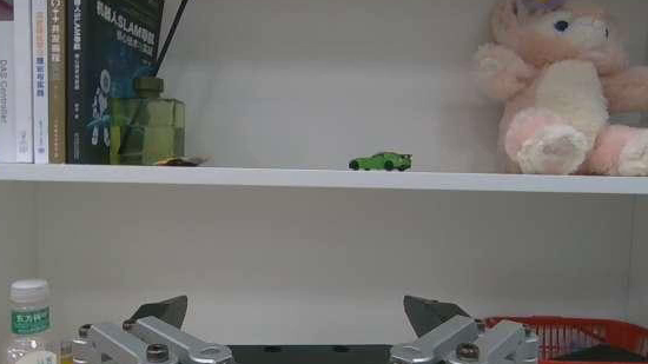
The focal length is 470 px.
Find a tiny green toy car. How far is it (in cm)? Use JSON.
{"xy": [382, 161], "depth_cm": 59.3}
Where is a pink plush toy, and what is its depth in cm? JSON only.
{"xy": [555, 65], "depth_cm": 62.3}
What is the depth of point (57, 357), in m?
0.558
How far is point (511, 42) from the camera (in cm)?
65.9
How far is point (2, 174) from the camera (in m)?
0.500
